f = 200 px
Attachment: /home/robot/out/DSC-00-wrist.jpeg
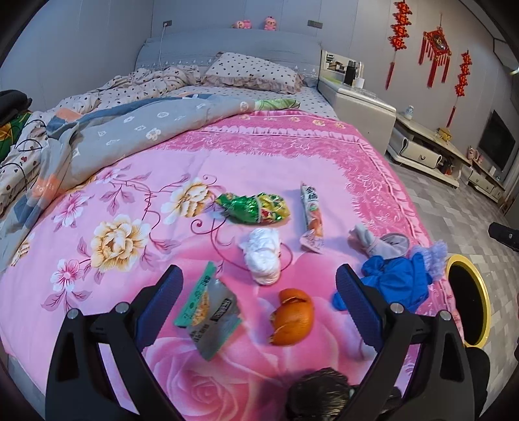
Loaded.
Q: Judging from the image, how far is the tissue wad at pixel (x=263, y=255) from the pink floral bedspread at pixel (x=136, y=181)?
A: 30.5 cm
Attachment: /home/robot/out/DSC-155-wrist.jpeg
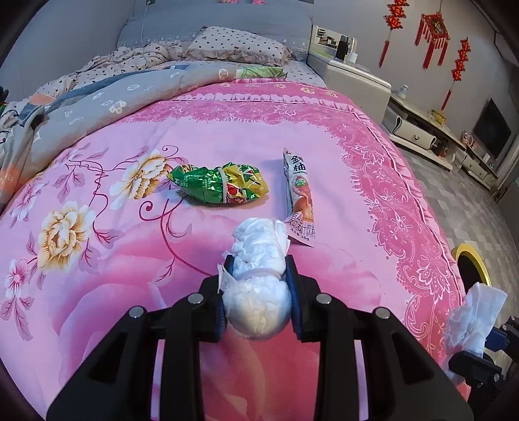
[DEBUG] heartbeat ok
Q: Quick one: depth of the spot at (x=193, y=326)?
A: 6.4 cm
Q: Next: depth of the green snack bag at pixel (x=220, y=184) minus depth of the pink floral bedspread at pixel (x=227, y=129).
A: -13.3 cm
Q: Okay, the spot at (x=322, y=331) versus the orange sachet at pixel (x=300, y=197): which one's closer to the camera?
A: the spot at (x=322, y=331)
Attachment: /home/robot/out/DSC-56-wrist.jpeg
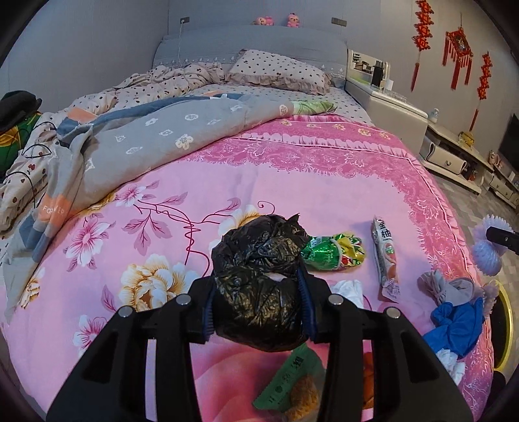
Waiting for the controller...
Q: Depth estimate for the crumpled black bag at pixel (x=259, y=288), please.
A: 8.6 cm
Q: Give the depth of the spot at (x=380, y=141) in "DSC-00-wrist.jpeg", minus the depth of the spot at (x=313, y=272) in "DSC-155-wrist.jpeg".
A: 96.0 cm
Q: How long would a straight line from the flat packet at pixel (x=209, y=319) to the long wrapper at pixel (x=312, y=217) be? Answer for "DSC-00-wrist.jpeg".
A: 20.2 cm
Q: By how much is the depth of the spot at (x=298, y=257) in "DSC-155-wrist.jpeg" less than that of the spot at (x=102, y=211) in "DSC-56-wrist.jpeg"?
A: 9.7 cm
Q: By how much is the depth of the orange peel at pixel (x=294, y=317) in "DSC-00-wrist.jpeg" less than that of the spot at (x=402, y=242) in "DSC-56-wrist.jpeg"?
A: 9.5 cm
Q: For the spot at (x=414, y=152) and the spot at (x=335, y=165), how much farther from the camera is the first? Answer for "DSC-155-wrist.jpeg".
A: 140.5 cm
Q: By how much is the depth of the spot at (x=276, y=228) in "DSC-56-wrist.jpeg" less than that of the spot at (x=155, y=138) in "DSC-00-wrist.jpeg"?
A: 35.0 cm
